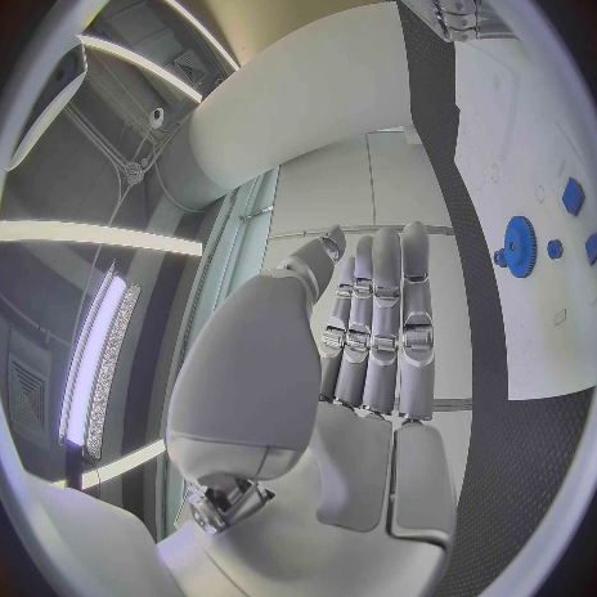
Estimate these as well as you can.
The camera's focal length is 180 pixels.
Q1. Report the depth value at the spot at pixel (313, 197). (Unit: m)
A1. 1.402 m from the camera.

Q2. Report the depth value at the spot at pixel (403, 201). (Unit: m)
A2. 1.078 m from the camera.

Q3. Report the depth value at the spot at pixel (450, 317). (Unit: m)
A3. 0.806 m from the camera.

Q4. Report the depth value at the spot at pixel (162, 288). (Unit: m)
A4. 1.314 m from the camera.

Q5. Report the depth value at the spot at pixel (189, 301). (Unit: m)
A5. 1.319 m from the camera.

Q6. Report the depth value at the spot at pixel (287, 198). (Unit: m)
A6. 1.516 m from the camera.

